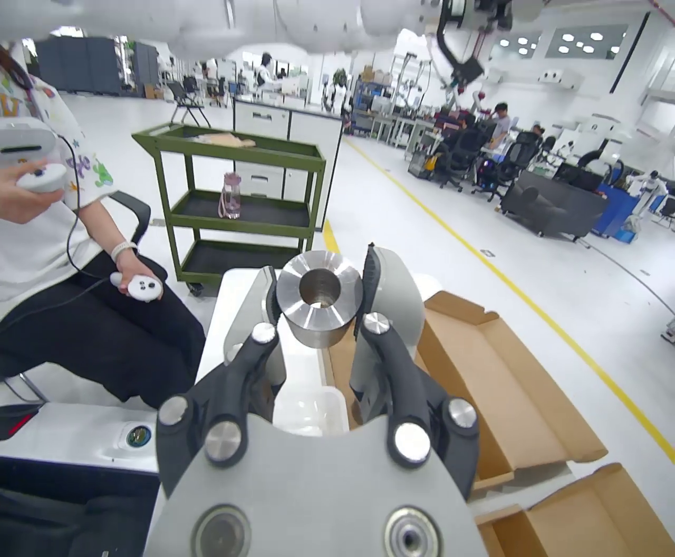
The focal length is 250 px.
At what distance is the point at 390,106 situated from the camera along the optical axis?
17.977 ft

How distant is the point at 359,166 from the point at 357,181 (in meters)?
0.815

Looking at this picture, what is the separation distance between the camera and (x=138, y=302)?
0.620 meters

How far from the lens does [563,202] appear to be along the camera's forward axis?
2471 mm

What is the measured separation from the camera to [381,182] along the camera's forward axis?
3518 millimetres

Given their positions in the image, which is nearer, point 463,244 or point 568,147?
point 463,244

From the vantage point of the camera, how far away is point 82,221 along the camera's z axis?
614mm

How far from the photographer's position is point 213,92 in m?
4.883

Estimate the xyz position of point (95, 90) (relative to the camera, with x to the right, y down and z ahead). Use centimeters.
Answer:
(-465.7, -357.4, 466.5)

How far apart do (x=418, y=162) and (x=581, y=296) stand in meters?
3.069

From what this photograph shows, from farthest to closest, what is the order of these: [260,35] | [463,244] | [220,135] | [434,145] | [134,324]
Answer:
[434,145], [463,244], [220,135], [134,324], [260,35]

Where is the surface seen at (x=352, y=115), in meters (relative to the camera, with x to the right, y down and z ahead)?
(0.530, -3.412, 5.518)

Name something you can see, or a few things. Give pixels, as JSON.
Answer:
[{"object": "silver metal bushing", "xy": [318, 304]}]

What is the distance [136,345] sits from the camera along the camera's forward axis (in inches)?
22.94

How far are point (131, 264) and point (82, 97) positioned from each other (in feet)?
23.206

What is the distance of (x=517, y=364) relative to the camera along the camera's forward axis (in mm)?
513

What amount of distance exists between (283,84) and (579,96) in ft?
17.904

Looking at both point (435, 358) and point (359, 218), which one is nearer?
point (435, 358)
